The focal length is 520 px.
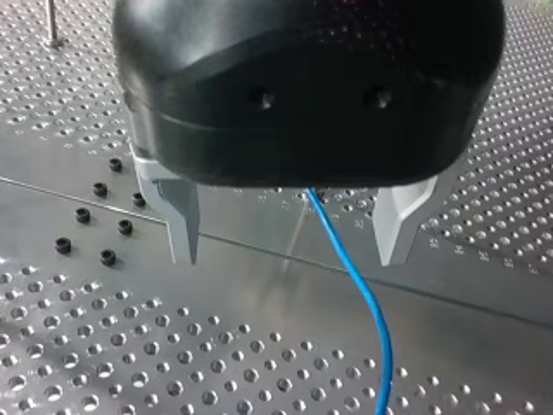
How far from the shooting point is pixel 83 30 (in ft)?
1.80

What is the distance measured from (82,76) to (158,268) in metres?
0.24

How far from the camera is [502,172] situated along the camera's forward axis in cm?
51.4

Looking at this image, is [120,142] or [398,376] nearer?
[398,376]

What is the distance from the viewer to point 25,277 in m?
0.32

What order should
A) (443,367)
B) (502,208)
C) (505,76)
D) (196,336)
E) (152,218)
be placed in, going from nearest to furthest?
(196,336) < (443,367) < (152,218) < (502,208) < (505,76)

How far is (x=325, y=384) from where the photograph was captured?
0.31 metres

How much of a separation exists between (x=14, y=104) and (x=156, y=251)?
20.0 centimetres

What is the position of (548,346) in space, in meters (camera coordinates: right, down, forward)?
(0.186, 0.095, 0.367)

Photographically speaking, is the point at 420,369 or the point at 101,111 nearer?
the point at 420,369

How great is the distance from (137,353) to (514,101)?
0.53 meters

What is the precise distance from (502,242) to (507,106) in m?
0.24

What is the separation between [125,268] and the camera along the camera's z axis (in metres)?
0.34

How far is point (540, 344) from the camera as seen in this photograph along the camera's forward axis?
14.44 inches

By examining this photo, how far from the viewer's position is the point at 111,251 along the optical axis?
34.0 cm

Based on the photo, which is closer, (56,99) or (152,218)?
(152,218)

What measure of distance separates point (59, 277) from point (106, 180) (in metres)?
0.10

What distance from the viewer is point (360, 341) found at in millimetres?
337

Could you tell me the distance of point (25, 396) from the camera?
10.45 inches

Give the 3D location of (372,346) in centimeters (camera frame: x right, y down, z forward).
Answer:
(6.1, 8.9, 33.6)

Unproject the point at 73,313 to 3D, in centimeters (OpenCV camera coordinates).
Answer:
(-12.2, 6.4, 30.8)

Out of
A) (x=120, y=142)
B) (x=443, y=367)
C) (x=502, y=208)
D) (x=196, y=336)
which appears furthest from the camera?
(x=502, y=208)

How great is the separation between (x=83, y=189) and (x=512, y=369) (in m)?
0.32
